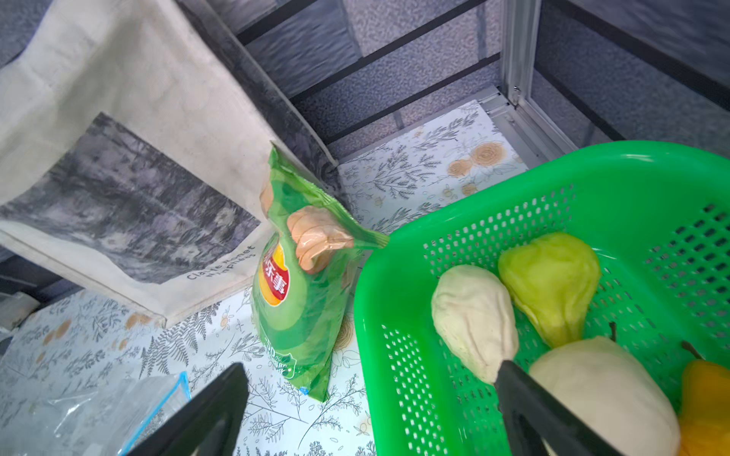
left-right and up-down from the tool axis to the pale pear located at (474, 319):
0.081 m to the right / 0.059 m down.
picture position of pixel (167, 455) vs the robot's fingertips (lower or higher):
Lower.
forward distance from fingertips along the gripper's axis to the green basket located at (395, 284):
0.125 m.
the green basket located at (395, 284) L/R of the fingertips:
Right.
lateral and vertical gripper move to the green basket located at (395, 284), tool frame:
0.023 m to the right / 0.058 m down.
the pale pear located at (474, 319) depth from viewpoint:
0.199 m.
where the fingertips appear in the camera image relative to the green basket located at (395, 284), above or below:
Below.
